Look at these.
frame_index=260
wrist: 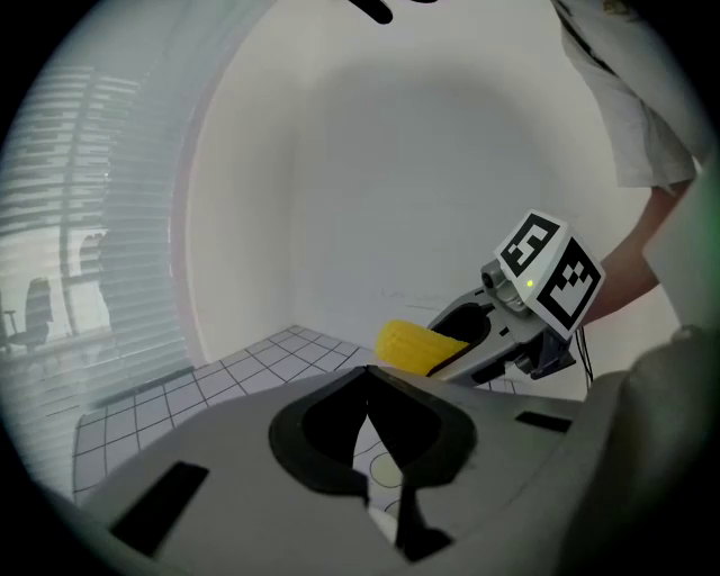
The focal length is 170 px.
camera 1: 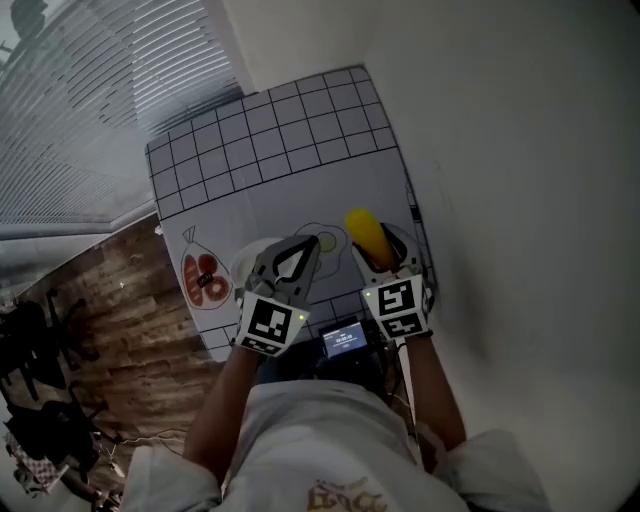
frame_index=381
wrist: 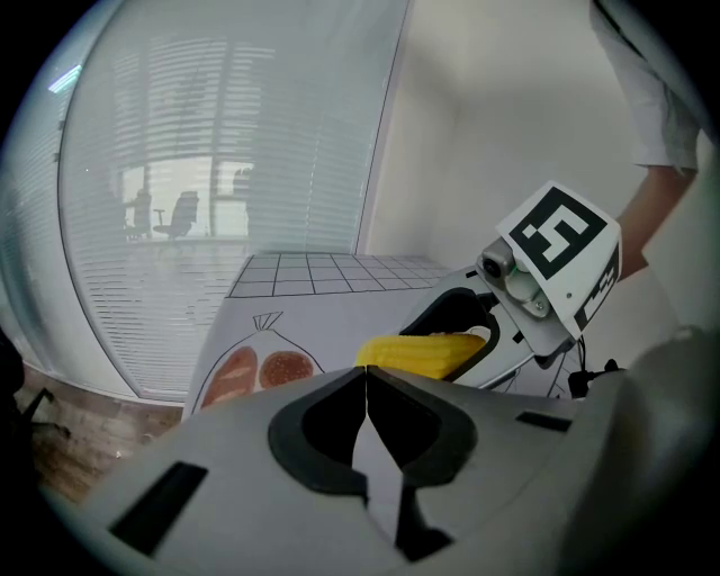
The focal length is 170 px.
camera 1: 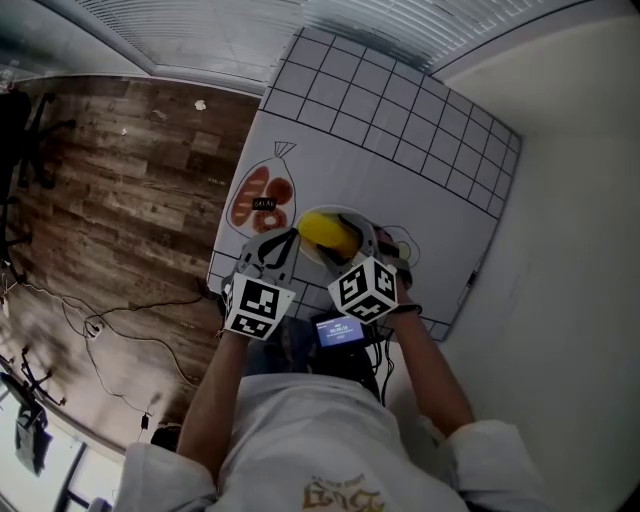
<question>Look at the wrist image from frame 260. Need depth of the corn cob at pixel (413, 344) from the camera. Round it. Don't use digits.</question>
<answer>Fifteen centimetres</answer>
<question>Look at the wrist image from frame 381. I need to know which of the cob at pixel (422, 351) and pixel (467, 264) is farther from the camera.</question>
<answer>Pixel (467, 264)</answer>
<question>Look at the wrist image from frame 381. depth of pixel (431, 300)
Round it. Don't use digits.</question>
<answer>Seventeen centimetres</answer>
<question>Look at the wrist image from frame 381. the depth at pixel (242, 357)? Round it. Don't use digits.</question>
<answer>Fourteen centimetres</answer>
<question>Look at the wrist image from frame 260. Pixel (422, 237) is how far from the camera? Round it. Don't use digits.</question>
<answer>Thirty-one centimetres</answer>
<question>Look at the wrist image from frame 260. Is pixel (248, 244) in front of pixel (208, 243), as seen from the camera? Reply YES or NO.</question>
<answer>NO</answer>
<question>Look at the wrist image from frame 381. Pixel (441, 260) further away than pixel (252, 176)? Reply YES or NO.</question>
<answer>YES</answer>
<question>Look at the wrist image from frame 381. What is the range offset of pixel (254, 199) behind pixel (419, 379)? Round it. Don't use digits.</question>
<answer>Twenty-eight centimetres</answer>
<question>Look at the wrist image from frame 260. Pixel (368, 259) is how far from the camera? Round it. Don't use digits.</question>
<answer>Thirty-six centimetres</answer>
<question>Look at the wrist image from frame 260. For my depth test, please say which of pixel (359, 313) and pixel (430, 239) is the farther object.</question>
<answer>Pixel (359, 313)</answer>
